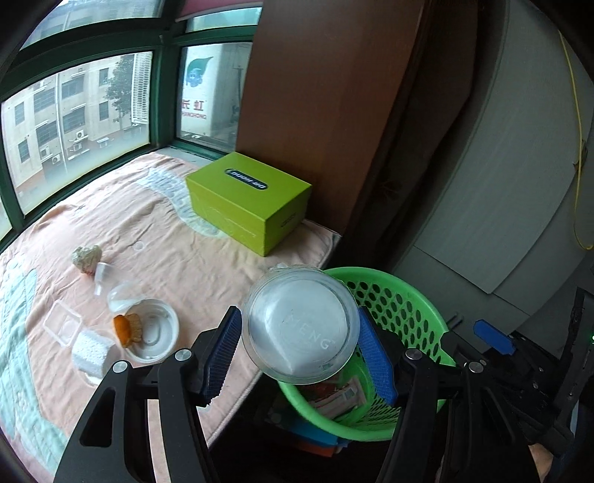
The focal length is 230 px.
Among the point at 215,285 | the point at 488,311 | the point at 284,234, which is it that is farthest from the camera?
the point at 488,311

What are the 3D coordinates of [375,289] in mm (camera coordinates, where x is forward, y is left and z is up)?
(383, -139, -65)

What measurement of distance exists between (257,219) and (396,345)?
29.5 cm

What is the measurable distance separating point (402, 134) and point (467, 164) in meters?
0.22

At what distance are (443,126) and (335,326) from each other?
689 mm

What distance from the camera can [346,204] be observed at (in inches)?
17.59

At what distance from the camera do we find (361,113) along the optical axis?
1.076 feet

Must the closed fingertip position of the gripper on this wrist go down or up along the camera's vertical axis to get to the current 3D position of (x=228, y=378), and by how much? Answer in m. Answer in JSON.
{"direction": "down", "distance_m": 0.121}

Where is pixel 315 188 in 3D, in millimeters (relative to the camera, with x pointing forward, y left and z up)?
(458, -39, 132)

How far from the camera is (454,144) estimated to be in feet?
1.59

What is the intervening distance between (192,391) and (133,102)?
90.0cm

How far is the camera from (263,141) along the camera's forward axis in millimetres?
442

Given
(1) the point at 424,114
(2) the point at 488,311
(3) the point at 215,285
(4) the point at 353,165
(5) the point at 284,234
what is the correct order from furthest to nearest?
(2) the point at 488,311, (1) the point at 424,114, (5) the point at 284,234, (4) the point at 353,165, (3) the point at 215,285

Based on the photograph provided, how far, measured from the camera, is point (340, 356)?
0.12 m

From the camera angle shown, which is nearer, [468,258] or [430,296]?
[468,258]

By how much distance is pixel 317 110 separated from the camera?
1.170ft

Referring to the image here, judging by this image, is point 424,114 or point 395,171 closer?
point 424,114

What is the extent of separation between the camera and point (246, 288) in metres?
0.35

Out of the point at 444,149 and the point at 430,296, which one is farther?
the point at 430,296

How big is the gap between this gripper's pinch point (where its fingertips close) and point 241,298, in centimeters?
22.3

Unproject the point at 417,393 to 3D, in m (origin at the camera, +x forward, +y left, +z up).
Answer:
(0.054, -0.038, -0.044)

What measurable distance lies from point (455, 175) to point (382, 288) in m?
0.40

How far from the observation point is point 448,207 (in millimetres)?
535

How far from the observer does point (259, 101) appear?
0.39 meters

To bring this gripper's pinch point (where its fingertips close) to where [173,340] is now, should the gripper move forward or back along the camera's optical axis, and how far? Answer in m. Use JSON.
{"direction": "forward", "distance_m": 0.117}

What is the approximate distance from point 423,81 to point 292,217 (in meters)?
0.56

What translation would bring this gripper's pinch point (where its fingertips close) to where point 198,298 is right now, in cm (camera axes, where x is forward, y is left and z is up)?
(18.9, 14.9, -3.4)
